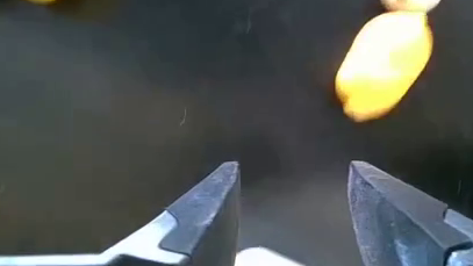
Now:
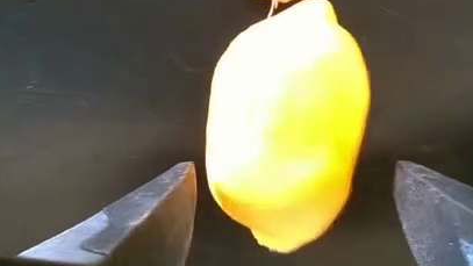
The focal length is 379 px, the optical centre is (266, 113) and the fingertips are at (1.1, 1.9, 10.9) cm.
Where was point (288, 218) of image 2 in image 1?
[370, 93]
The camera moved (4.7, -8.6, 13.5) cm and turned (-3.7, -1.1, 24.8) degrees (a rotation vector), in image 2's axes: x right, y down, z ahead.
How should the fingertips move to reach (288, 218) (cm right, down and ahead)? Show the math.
In image 1: (370, 93)
Lens distortion: small
With the camera's turn undone = (370, 93) rotated by (3.7, 1.1, -24.8) degrees = (355, 25)
Parallax in y = 25 - 218 = -193 px
Pixels from centre = 25 - 113 = -88 px
Depth = (focal length × move down - pixels from centre × move ahead) / parallax = (379 × (-8.6) - (-88) × 13.5) / (-193) = (-3259.4 - (-1188)) / (-193) = -2071.4 / (-193) = 10.7 cm
Right of the camera = (x - centre x) × depth / focal length = (288 - 266) × 10.7 / 379 = 0.6 cm
Down from the camera = (y - centre y) × depth / focal length = (218 - 113) × 10.7 / 379 = 3.0 cm
From the fingertips = (right, down, depth) - fingertips = (0.6, 3.0, 10.7) - (1.1, 1.9, 10.9) = (-0.5, 1.1, -0.2) cm
Would the fingertips close on that exact spot? yes
